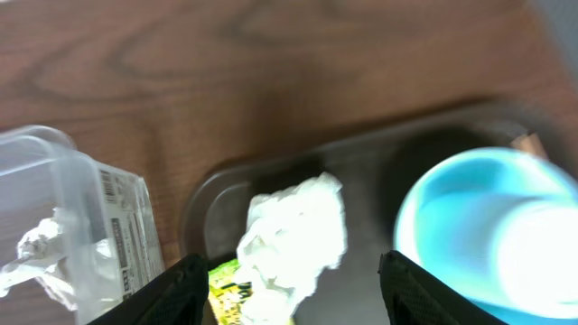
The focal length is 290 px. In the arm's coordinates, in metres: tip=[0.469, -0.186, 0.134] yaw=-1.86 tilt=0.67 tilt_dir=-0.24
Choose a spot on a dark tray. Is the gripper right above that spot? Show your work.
Dark tray: pixel (377, 161)
Going straight down, the gripper lands at: (294, 246)
Offset right in the picture ≈ 0.067 m
Offset up in the picture ≈ 0.067 m
Picture right, in the arm's axes = (cos(yaw), sin(yaw)) = (cos(-1.86), sin(-1.86)) = (-0.285, -0.958)
Picture up, in the arm's axes = (-sin(yaw), cos(yaw)) = (0.958, -0.285)
Move = offset right × picture right + offset up × picture up = 0.067 × (-0.285, -0.958) + 0.067 × (0.958, -0.285) = (0.045, -0.083) m
New position = tip + move = (0.469, -0.186) + (0.045, -0.083) = (0.514, -0.269) m
Length of the move = √(0.045² + (-0.083)²) = 0.094 m
Lined up (within 0.02 m)? 0.094 ≥ 0.02, so no
